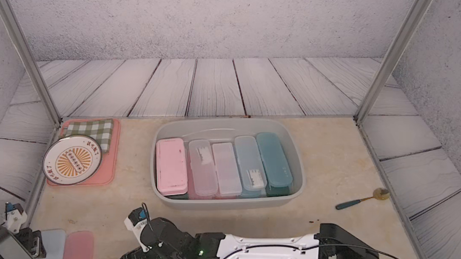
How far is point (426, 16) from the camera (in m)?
0.923
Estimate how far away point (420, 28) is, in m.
0.944
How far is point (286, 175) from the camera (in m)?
1.009
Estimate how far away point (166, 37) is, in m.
1.025
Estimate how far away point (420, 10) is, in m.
0.916
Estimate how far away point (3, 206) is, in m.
0.768
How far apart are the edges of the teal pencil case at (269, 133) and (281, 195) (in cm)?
23.2
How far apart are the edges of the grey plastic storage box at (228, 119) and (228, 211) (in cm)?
31.9
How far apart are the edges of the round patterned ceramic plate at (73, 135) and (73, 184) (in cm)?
18.1
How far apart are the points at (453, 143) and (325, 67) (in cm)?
43.4
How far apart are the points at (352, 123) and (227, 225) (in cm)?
66.0
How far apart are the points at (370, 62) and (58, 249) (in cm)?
113.9
